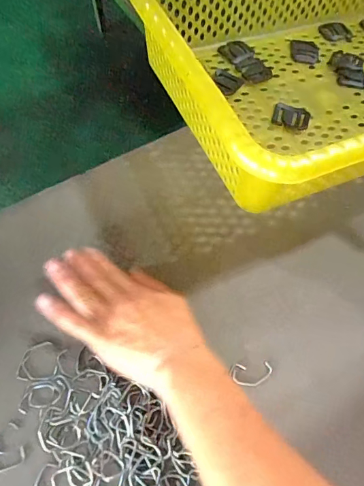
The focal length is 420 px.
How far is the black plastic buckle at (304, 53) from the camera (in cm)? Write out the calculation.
Edges: (290, 52), (319, 52)
Actual span ≈ 3.2 cm
Apparent span = 319 - 290 = 29 px
Depth = focal length × actual span / apparent span = 420 × 3.2 / 29 = 46.3 cm
